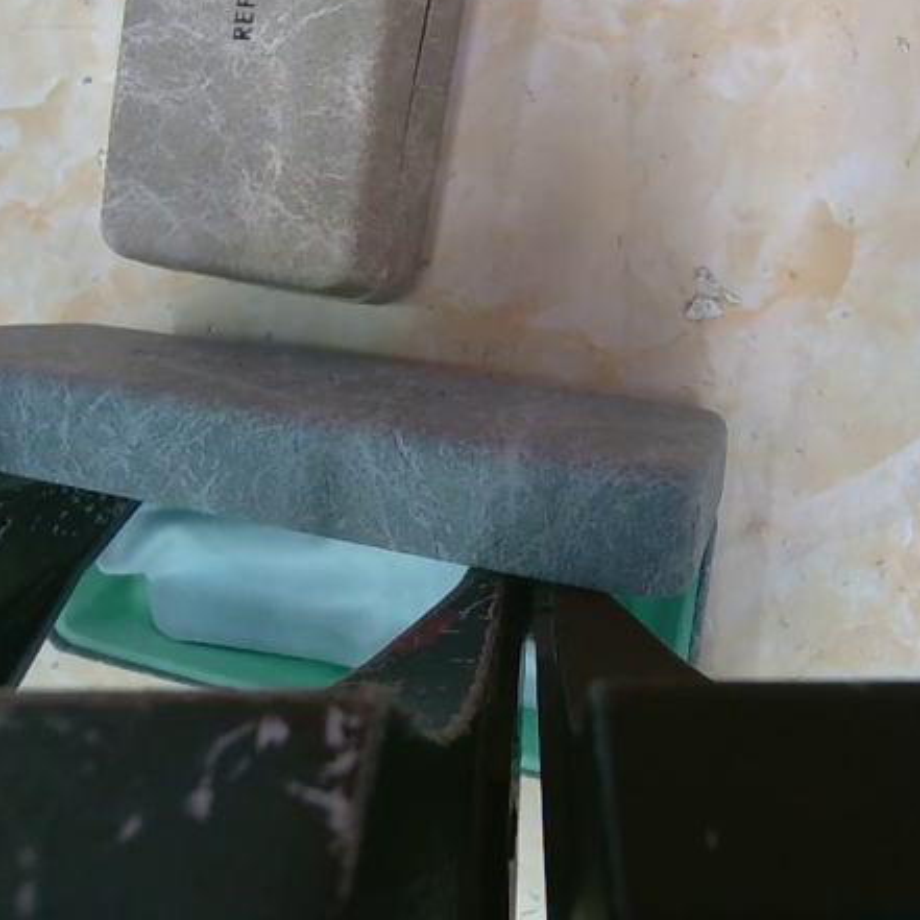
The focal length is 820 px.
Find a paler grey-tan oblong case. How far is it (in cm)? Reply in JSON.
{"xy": [288, 49], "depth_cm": 16.6}
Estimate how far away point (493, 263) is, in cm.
19.3
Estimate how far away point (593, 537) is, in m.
0.114
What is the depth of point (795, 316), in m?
0.176
